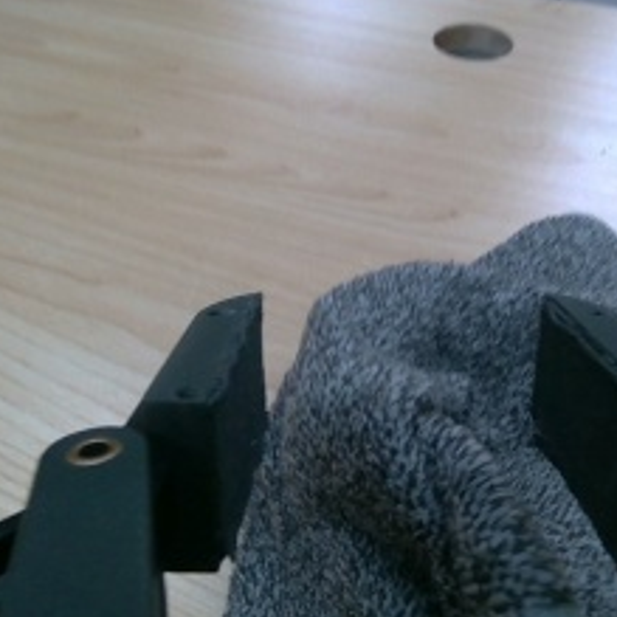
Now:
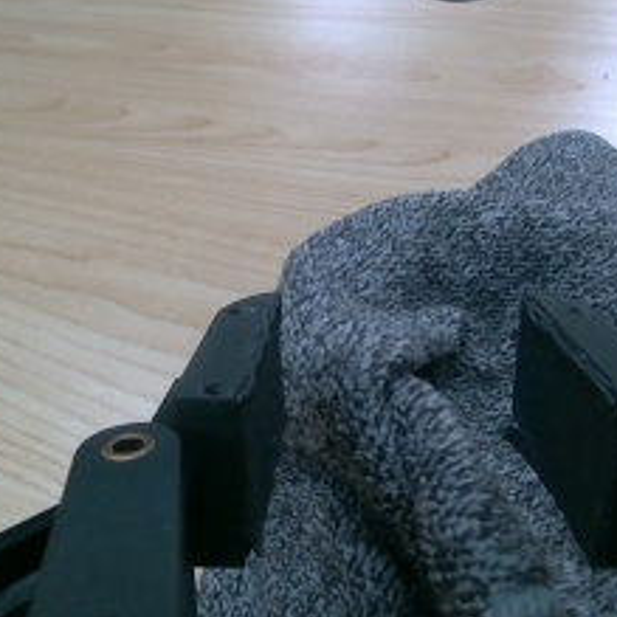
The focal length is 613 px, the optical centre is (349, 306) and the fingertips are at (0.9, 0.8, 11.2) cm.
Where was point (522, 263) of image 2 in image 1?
[527, 344]
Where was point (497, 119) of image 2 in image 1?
[502, 184]
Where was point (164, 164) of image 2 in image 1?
[178, 193]
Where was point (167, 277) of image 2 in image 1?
[180, 310]
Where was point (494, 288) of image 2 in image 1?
[499, 364]
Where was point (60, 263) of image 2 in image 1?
[71, 284]
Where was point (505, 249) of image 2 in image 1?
[513, 329]
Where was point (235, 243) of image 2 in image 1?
[248, 282]
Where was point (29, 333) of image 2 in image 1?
[38, 354]
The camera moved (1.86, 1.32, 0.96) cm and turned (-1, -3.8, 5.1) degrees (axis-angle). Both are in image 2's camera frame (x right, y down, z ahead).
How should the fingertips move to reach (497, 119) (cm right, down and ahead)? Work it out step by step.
Same point in image 1: (502, 184)
Lens distortion: small
With the camera's turn undone = (502, 184) rotated by (1, 3.8, -5.1) degrees = (534, 155)
Shift in x = 534 - 497 = 37 px
Pixels from centre = 534 - 349 = 185 px
Depth = (focal length · move right - pixels from centre · move ahead) / shift = (613 · 1.86 - 185 · 0.96) / 37 = (1140.18 - 177.6) / 37 = 962.58 / 37 = 26.0 cm
Right of the camera = (x - centre x) · depth / focal length = (497 - 349) · 26.0 / 613 = 6.3 cm
Down from the camera = (y - centre y) · depth / focal length = (119 - 306) · 26.0 / 613 = -7.9 cm
Offset = (right, down, depth) - fingertips = (6.3, -7.9, 26.0) - (0.9, 0.8, 11.2) = (5.4, -8.7, 14.8) cm
Between the fingers? no
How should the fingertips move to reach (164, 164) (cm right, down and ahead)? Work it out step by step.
Same point in image 1: (178, 193)
Lens distortion: small
With the camera's turn undone = (178, 193) rotated by (1, 3.8, -5.1) degrees = (211, 198)
Shift in x = 211 - 164 = 47 px
Pixels from centre = 211 - 349 = -138 px
Depth = (focal length · move right - pixels from centre · move ahead) / shift = (613 · 1.86 - (-138) · 0.96) / 47 = (1140.18 - (-132.48)) / 47 = 1272.66 / 47 = 27.1 cm
Right of the camera = (x - centre x) · depth / focal length = (164 - 349) · 27.1 / 613 = -8.2 cm
Down from the camera = (y - centre y) · depth / focal length = (164 - 306) · 27.1 / 613 = -6.3 cm
Offset = (right, down, depth) - fingertips = (-8.2, -6.3, 27.1) - (0.9, 0.8, 11.2) = (-9.1, -7.1, 15.9) cm
Between the fingers? no
